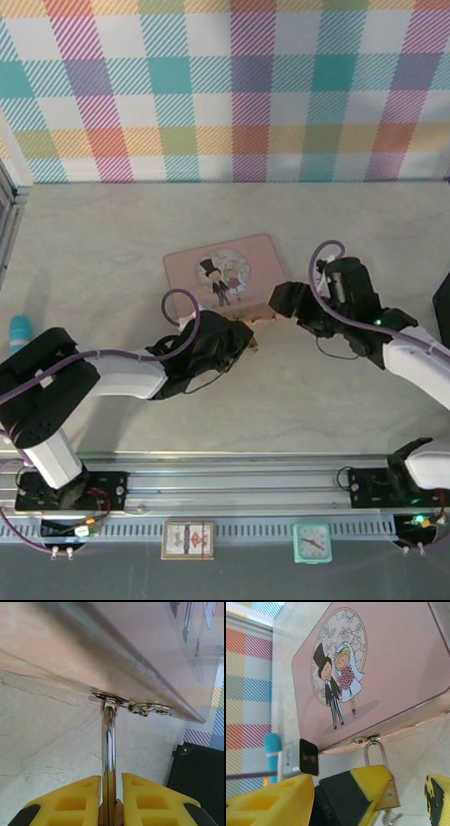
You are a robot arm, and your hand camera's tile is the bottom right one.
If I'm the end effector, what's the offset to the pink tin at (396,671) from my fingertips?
Right 2.4 centimeters; up 3.6 centimeters; forward 9.0 centimeters
